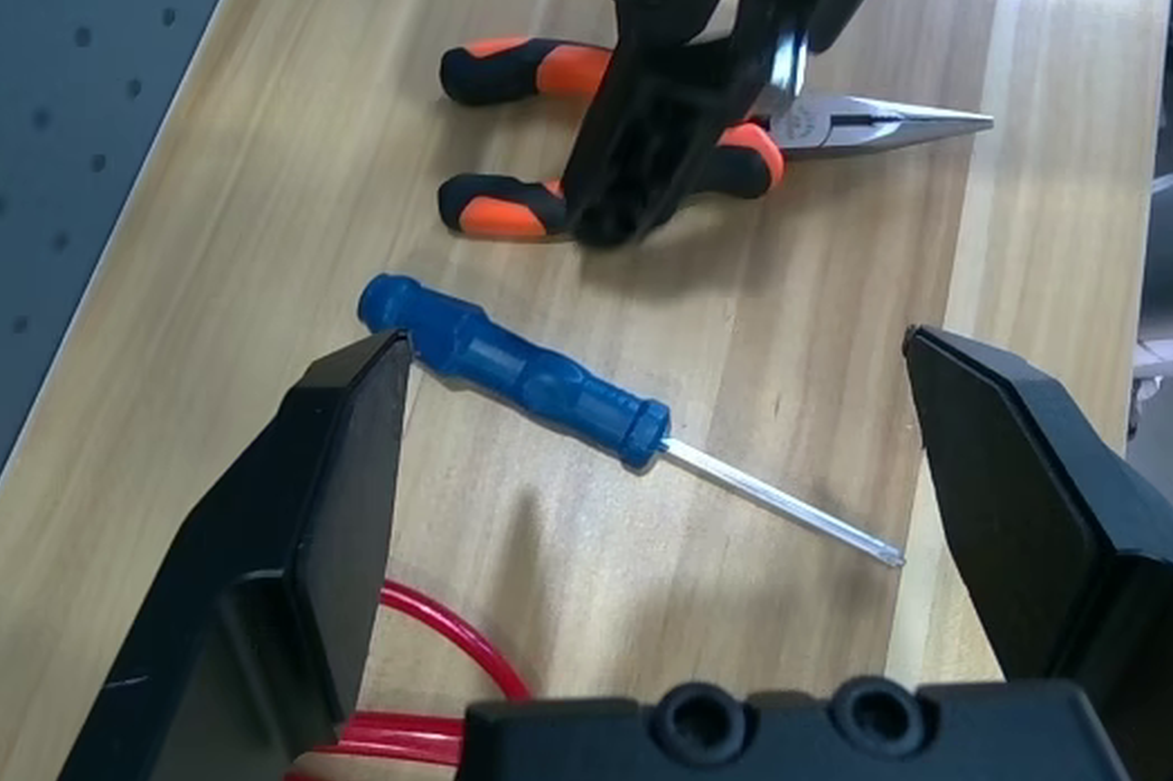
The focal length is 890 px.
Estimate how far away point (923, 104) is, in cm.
27.4
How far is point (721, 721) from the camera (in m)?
0.062
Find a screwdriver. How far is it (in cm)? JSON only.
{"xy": [460, 343], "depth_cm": 23.6}
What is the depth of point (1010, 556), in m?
0.099
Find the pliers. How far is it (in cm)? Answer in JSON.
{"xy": [493, 70], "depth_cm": 26.6}
